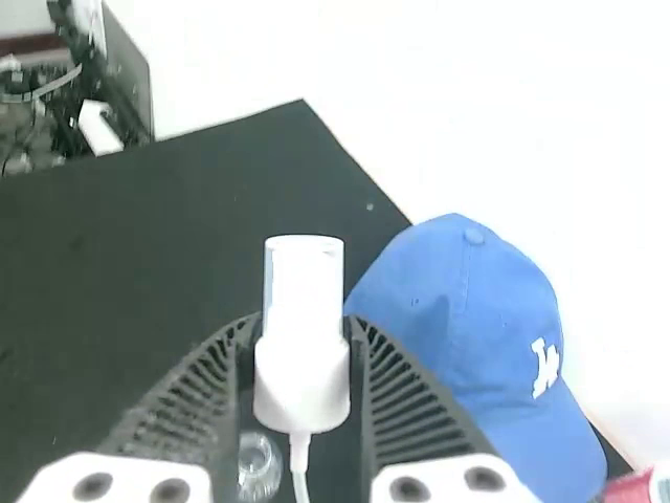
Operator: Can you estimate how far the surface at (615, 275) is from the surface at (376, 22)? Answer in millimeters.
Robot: Just about 323 mm.
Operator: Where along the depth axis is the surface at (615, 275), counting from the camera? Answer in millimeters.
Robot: It's 392 mm away.
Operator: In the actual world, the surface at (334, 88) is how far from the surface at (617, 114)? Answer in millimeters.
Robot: 312 mm or so.
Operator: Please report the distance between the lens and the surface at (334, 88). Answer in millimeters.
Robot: Around 566 mm.
